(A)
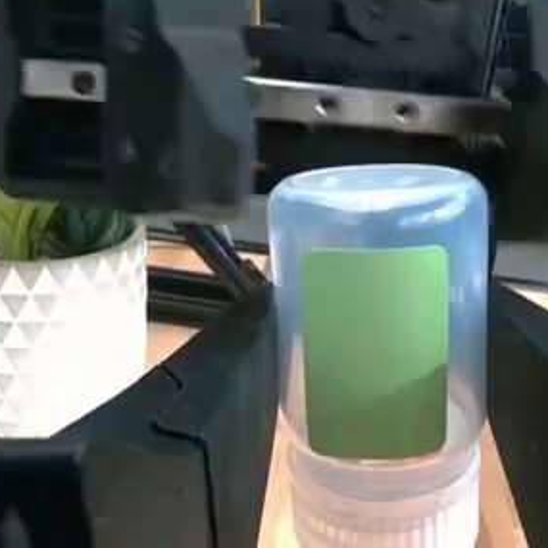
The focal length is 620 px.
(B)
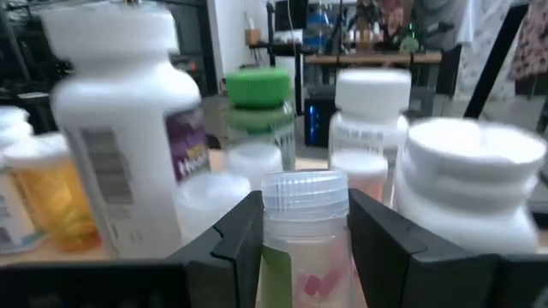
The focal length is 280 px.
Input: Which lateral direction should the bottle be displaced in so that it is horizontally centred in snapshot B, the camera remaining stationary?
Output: right
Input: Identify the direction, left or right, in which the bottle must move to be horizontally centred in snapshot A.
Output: left
